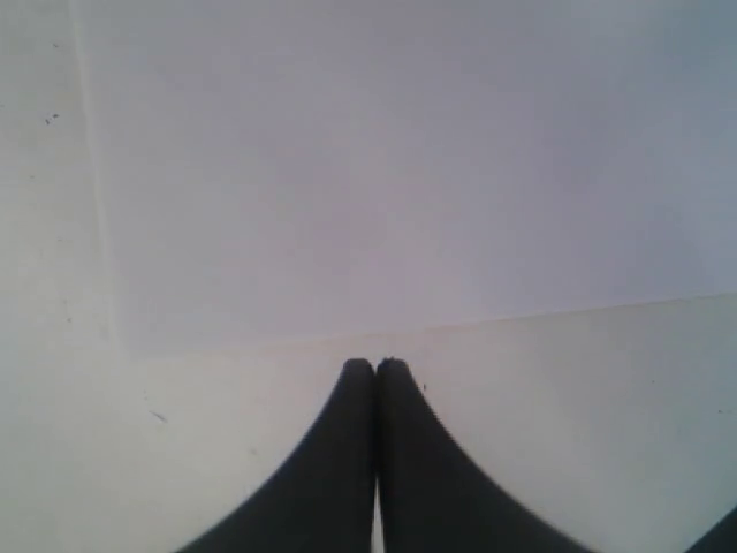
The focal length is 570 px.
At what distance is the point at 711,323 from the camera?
0.222m

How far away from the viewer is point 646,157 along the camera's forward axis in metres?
0.197

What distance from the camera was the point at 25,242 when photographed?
15.2 cm

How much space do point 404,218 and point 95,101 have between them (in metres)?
0.092

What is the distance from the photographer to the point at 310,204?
6.67 inches

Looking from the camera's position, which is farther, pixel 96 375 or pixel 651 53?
pixel 651 53

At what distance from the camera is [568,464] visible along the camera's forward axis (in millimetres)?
217

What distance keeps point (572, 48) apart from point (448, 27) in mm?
43

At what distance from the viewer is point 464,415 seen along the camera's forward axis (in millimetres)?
200

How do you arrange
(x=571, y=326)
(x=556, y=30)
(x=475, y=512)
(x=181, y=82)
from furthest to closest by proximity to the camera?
(x=571, y=326) → (x=556, y=30) → (x=181, y=82) → (x=475, y=512)

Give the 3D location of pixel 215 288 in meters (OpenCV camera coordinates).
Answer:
(-0.044, 0.011, 0.167)

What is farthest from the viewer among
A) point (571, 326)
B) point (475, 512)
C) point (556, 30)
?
point (571, 326)

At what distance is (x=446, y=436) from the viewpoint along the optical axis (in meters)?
0.087

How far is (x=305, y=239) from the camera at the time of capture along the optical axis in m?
0.171

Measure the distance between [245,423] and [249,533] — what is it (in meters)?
0.123

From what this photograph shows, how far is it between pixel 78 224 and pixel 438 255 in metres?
0.105

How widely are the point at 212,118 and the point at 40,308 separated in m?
0.070

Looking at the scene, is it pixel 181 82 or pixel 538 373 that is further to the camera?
pixel 538 373

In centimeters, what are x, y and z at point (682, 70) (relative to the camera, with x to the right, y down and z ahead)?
(10.6, -6.1, 19.3)

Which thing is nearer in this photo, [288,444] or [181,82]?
[181,82]

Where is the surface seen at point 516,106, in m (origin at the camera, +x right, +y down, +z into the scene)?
(0.047, -0.046, 0.180)

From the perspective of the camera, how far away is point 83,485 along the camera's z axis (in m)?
0.170

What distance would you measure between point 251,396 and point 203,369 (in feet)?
0.058
